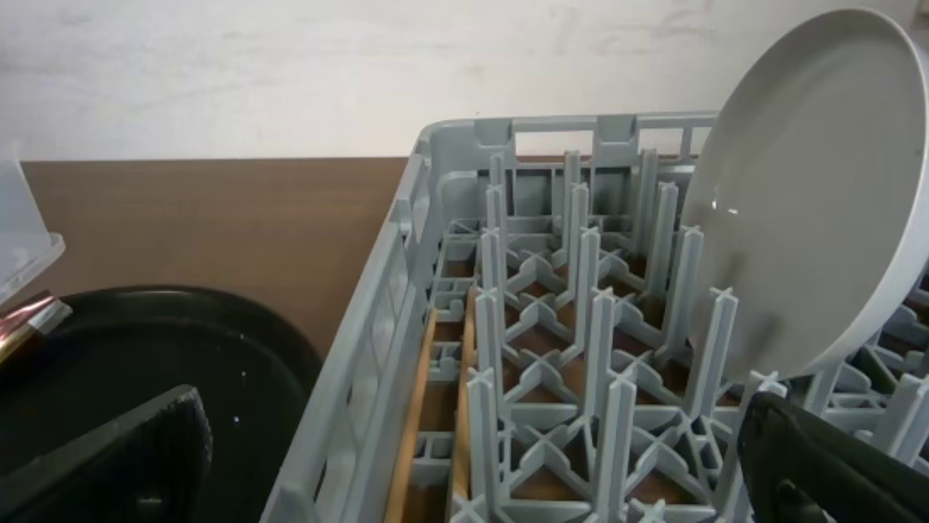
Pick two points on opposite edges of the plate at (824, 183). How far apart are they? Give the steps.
Actual span: about 17.8 cm
Edges: (727, 378), (902, 28)
Apparent span = sqrt((902 - 727)^2 + (378 - 28)^2) = 391 px
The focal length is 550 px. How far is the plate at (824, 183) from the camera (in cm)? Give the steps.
Distance = focal length * actual span / apparent span = 550 * 17.8 / 391 = 25.0 cm
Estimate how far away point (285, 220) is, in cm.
53.3
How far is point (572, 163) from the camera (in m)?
0.40
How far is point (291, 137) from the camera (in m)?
0.66
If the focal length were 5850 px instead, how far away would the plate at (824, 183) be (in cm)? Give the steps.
Distance = focal length * actual span / apparent span = 5850 * 17.8 / 391 = 266.3 cm
